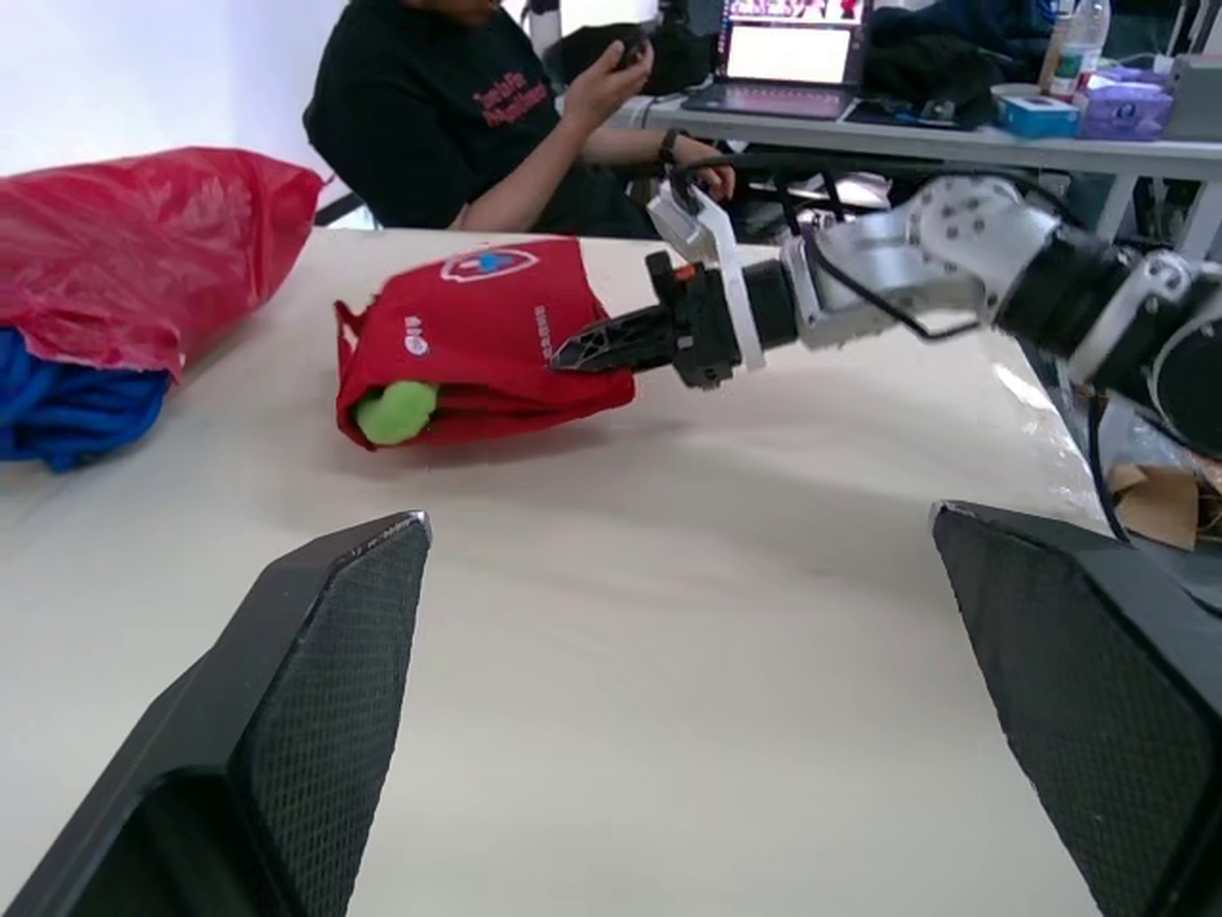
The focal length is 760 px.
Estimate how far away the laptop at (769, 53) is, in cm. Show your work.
Real size ≈ 24.1 cm
Opposite edges: (719, 50), (861, 61)
Apparent size = √((861 − 719)² + (61 − 50)²) = 142 px
Distance = focal length × real size / apparent size = 760 × 24.1 / 142 = 129.0 cm
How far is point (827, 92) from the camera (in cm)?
124.9
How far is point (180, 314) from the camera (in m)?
0.48
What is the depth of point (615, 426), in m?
0.44
